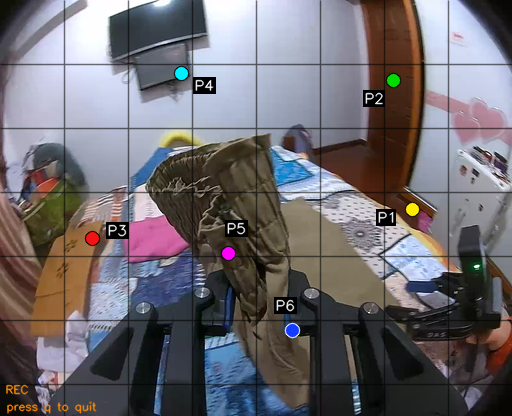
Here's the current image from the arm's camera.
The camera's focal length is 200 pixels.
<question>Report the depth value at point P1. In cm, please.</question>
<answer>Approximately 111.4 cm.</answer>
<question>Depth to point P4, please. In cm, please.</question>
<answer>Approximately 108.2 cm.</answer>
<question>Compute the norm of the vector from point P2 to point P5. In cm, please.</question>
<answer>Approximately 229.5 cm.</answer>
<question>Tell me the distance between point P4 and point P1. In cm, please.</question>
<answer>Approximately 193.4 cm.</answer>
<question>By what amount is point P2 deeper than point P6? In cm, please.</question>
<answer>Approximately 126.3 cm.</answer>
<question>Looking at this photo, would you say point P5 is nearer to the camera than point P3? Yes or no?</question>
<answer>Yes.</answer>
